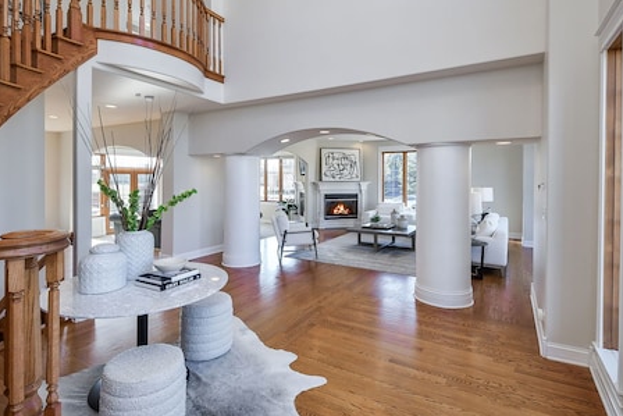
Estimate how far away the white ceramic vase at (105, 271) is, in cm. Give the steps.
Edges: (102, 243), (102, 293)
Physical size ≈ 29.3 cm
Size in pixels = 293 - 243 = 50 px
Focal length ≈ 340 px
Distance from the camera = focal length * physical size / size in pixels = 340 * 29.3 / 50 = 199.2 cm
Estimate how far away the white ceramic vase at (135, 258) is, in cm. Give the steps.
Edges: (134, 230), (134, 279)
Physical size ≈ 32.0 cm
Size in pixels = 279 - 230 = 49 px
Distance from the camera = focal length * physical size / size in pixels = 340 * 32.0 / 49 = 222.0 cm
